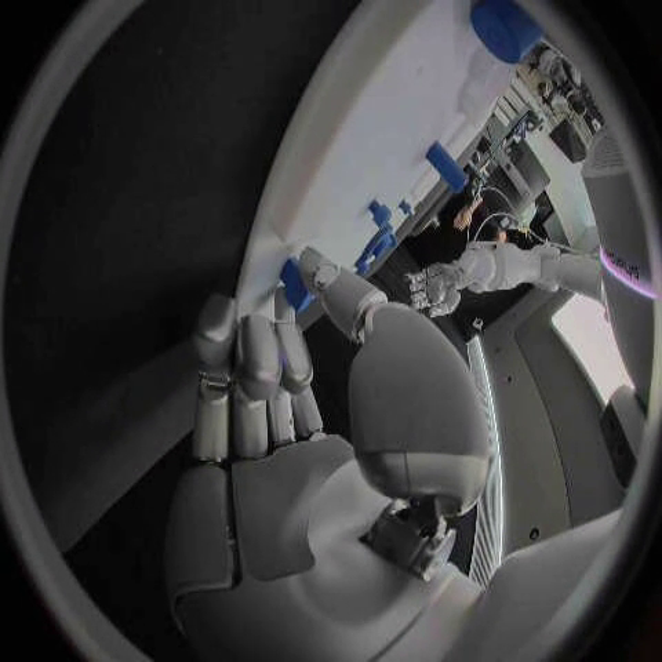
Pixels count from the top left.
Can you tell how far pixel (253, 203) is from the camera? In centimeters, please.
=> 6.9 centimeters
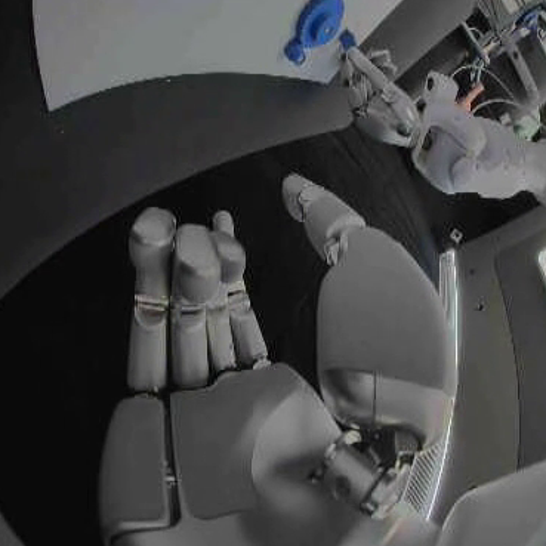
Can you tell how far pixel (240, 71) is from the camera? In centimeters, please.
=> 16.6 centimeters
